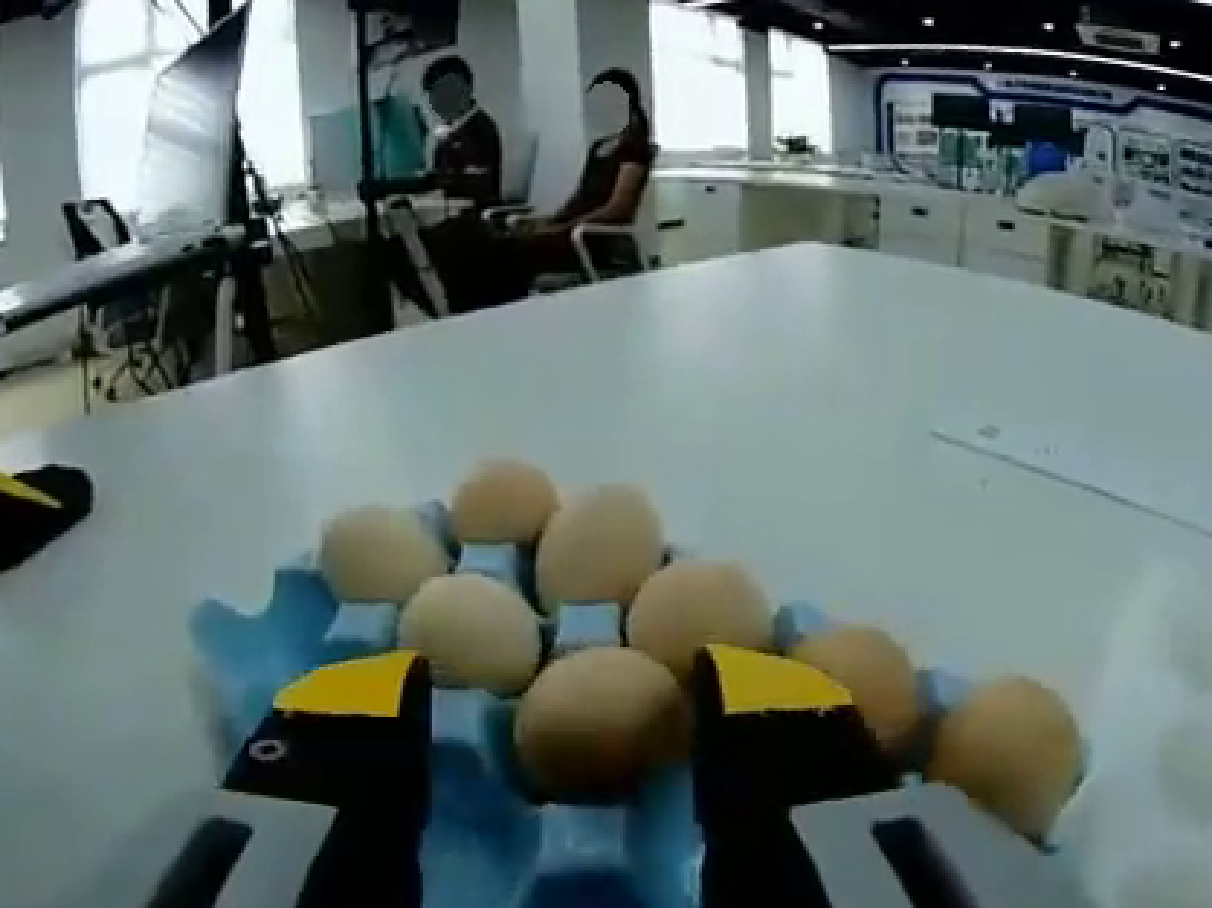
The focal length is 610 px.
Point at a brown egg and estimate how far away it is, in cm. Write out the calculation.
Pixel: (598, 549)
Edges: (537, 551), (662, 541)
Size in pixels = √((662 - 537)² + (551 - 541)²) = 125 px
Actual size ≈ 4.0 cm
Distance = focal length · actual size / size in pixels = 610 · 4.0 / 125 = 19.5 cm
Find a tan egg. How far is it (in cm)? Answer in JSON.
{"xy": [598, 715], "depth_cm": 11.6}
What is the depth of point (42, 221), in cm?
307.5
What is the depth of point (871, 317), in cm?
56.4
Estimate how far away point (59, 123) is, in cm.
297.1
